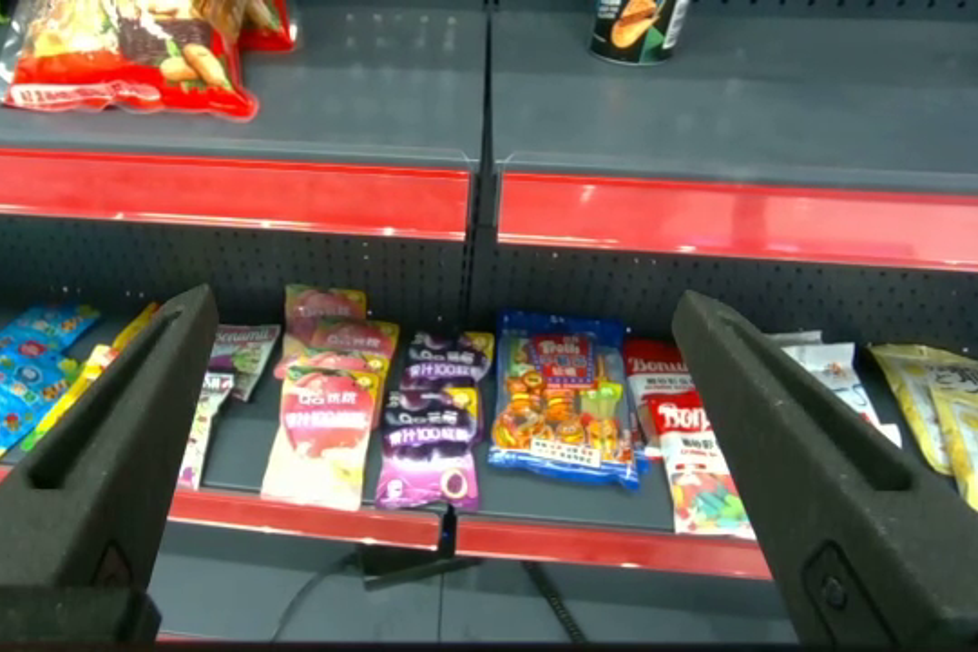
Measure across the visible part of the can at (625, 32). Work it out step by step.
Real span: about 6.1 cm
Opposite edges: (593, 32), (678, 32)
Span in the image = 678 - 593 = 85 px
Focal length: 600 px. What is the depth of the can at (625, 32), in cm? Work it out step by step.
Distance = focal length * real span / span in the image = 600 * 6.1 / 85 = 43.1 cm
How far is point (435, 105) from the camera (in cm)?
40.3
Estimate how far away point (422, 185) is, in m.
0.348
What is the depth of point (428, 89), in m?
0.421
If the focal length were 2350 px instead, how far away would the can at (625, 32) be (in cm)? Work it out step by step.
Distance = focal length * real span / span in the image = 2350 * 6.1 / 85 = 168.6 cm
